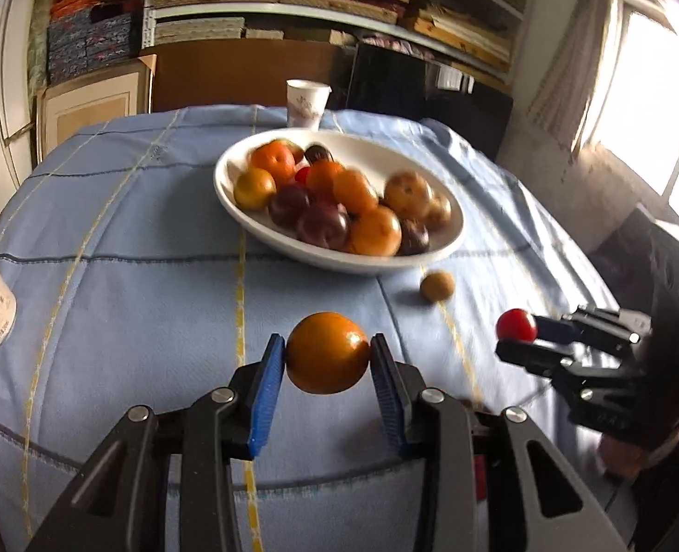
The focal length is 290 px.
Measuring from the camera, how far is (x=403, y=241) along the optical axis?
0.229 m

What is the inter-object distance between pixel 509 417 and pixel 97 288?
257 millimetres

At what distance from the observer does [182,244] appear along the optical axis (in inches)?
8.30

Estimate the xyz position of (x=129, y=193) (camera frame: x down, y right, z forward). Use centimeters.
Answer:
(-9.1, -22.9, 24.1)

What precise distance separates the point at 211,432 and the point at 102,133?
0.575 metres

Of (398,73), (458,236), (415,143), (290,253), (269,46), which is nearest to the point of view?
(290,253)

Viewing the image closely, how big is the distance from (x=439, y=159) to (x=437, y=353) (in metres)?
0.414

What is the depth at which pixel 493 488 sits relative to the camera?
2.14 inches

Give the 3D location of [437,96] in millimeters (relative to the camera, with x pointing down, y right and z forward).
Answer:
(-867, 485, 1125)

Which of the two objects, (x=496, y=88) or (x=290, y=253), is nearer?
(x=290, y=253)

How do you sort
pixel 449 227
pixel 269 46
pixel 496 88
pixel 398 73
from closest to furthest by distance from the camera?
1. pixel 449 227
2. pixel 269 46
3. pixel 398 73
4. pixel 496 88

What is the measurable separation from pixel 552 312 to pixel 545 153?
1.462 meters

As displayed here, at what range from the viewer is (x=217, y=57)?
84.3 cm

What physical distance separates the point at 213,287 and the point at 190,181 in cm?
15.9

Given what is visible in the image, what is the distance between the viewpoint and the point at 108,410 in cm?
11.2

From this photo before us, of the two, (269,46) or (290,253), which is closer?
(290,253)

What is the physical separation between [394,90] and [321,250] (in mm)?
1230

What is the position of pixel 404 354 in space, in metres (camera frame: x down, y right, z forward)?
(0.054, 0.045, 0.190)

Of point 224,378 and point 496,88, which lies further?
point 496,88

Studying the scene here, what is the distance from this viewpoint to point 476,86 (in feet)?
3.654

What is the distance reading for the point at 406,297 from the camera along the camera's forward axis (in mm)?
225

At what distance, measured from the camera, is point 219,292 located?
0.620 feet

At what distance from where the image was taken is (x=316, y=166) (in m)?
0.246
